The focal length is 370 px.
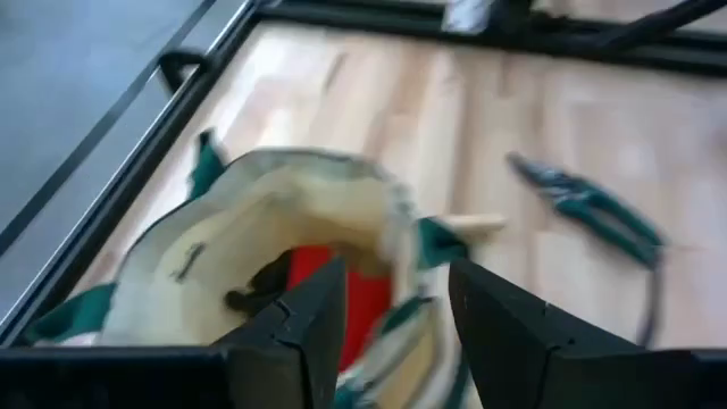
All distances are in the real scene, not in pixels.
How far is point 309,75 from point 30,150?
170.4 cm

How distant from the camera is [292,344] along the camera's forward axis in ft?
0.19

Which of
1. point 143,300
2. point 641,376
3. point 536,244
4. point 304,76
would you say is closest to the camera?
point 641,376

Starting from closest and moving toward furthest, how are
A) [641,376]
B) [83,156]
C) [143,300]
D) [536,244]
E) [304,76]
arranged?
[641,376] → [143,300] → [536,244] → [304,76] → [83,156]

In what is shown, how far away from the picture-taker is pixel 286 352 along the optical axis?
0.05 m

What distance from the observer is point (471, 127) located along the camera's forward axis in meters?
0.43

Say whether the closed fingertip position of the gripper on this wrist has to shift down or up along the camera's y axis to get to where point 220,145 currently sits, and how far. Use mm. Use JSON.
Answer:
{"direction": "up", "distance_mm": 90}

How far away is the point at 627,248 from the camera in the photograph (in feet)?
1.10

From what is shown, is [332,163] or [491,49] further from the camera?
[491,49]

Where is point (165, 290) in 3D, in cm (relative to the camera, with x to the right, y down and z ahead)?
(-11.4, 4.7, 20.7)

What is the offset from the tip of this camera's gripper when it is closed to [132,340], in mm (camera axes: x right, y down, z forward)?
(-124, 45, 67)

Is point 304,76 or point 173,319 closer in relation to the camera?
point 173,319

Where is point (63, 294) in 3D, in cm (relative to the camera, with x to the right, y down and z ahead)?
(-26.7, 7.6, 32.0)

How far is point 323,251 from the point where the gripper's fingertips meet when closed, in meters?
0.16

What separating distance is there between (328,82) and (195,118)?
0.558ft

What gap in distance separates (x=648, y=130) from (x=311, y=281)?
486 mm

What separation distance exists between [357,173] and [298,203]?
49mm

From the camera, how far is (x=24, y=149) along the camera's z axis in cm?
153.6

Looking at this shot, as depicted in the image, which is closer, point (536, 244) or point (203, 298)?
point (203, 298)

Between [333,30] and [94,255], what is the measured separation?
0.42 metres

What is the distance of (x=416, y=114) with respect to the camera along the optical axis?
44.1cm

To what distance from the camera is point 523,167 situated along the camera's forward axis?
0.39 metres

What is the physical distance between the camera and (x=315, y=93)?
1.522ft

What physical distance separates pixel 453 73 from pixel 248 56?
0.28 m

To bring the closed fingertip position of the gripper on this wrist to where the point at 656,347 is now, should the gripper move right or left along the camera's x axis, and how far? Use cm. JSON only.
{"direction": "right", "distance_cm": 22.1}

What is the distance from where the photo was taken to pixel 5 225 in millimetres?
1318

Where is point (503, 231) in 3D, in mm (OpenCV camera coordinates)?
(131, 22, 351)
